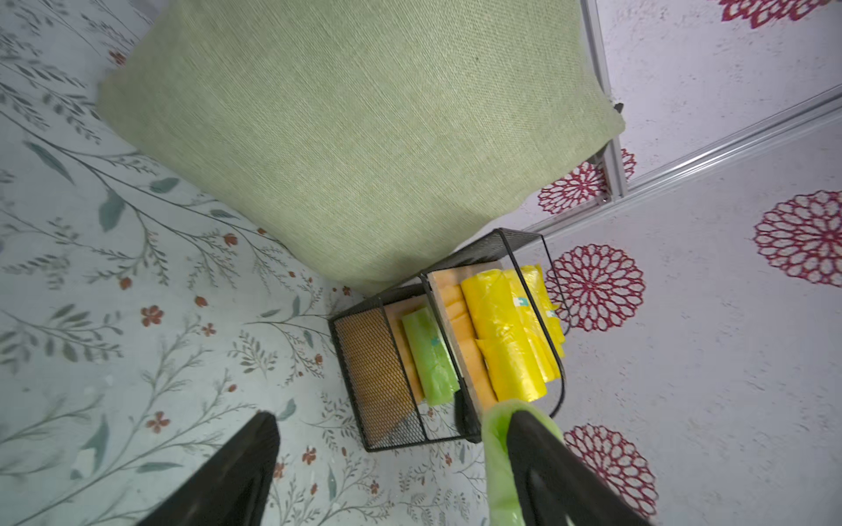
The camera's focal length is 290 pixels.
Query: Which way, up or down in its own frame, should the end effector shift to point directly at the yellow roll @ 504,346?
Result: Move the gripper down.
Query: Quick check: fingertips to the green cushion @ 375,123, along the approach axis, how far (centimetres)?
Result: Around 19.1 centimetres forward.
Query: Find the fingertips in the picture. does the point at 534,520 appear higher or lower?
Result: In the picture, the point at 534,520 appears lower than the fingertips.
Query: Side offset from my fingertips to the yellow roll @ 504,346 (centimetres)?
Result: It comes to 10.9 centimetres right.
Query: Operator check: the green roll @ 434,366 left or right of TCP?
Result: It's right for the green roll @ 434,366.
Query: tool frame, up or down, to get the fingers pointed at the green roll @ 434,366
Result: The gripper should go down.
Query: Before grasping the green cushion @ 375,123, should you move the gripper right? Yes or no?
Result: no
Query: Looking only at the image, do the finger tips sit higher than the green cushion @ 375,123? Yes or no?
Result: No.
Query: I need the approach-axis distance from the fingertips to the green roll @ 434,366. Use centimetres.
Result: The green roll @ 434,366 is 26.9 centimetres ahead.
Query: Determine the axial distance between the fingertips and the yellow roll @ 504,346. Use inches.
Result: 6.9 inches ahead.
